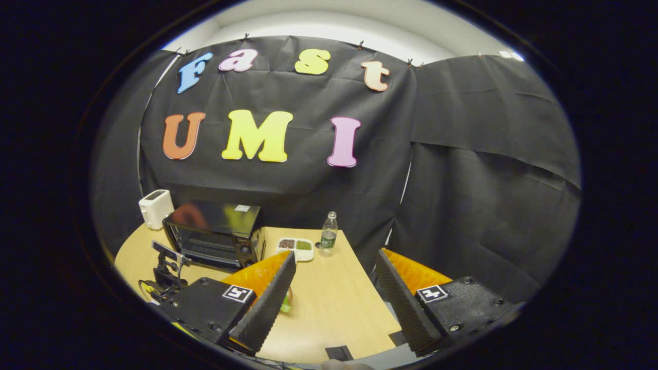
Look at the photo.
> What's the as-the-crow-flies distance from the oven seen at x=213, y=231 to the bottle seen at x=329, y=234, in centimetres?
43.0 cm
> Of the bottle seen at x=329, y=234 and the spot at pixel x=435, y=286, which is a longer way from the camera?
the bottle seen at x=329, y=234
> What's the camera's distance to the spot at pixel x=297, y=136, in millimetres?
801 mm
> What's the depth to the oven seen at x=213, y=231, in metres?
0.414 m
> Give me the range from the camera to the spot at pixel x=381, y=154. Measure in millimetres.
926 mm
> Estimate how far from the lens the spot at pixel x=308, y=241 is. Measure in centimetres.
71.6 cm
